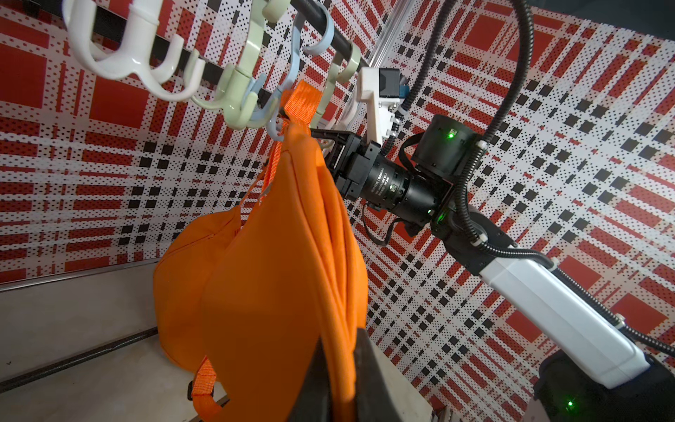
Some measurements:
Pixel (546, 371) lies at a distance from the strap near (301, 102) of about 46.9 centimeters.
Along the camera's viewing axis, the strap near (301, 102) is 25.2 centimeters out.
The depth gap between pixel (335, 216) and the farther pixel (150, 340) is 35.2 centimeters.
